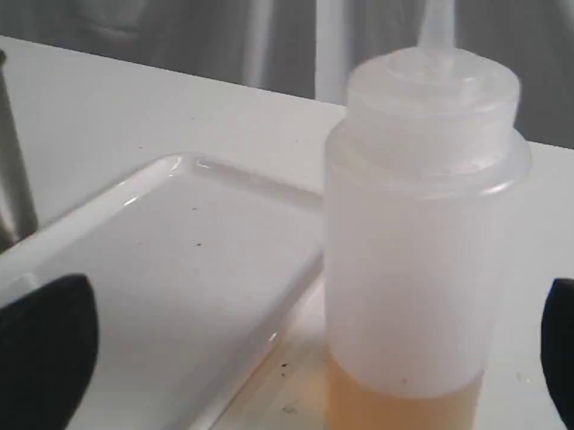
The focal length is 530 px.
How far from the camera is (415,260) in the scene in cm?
16.8

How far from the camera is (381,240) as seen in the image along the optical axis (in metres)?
0.168

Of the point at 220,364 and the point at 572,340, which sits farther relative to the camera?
the point at 220,364

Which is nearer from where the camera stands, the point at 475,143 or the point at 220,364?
the point at 475,143

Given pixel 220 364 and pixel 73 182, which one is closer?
pixel 220 364

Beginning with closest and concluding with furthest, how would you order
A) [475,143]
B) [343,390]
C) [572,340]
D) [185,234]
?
[572,340]
[475,143]
[343,390]
[185,234]

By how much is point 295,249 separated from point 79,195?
177mm

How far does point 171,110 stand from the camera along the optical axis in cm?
54.2

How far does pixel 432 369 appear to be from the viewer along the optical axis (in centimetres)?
19.3

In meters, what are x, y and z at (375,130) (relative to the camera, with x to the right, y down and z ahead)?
(0.026, -0.025, 0.159)

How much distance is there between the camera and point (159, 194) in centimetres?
41.8

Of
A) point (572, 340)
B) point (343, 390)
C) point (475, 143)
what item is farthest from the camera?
point (343, 390)

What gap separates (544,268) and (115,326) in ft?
0.879

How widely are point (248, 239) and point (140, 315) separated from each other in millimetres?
91

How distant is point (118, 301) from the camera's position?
12.71 inches

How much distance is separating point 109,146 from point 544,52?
0.705m

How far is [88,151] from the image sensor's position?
47.4 cm

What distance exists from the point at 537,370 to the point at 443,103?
192 mm

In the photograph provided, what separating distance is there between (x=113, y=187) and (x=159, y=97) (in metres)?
0.188

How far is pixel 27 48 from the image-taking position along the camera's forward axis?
691mm

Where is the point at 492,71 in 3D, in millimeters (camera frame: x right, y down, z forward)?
(62, -43, 158)

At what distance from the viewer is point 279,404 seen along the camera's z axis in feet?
0.868

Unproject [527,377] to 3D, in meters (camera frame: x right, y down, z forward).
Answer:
(0.125, 0.084, 0.275)
